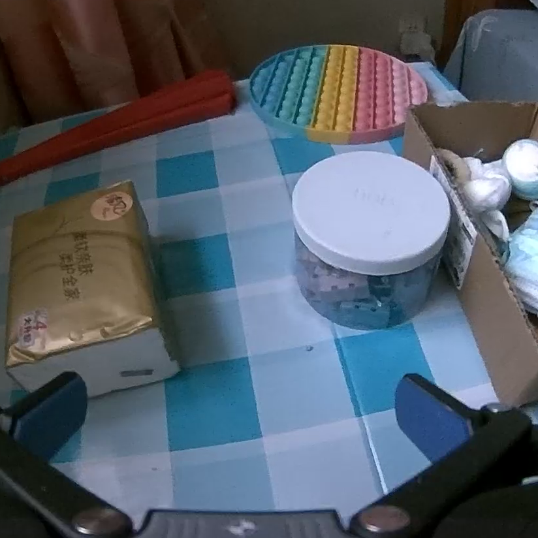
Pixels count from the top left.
Operator: In standard image pixel coordinates, would the check x(the gold tissue pack) > x(the white-lidded jar) pass?
Robot: no
Operator: In a mirror-image copy of this picture, where would the gold tissue pack be relative to the white-lidded jar: right or left?
Robot: right
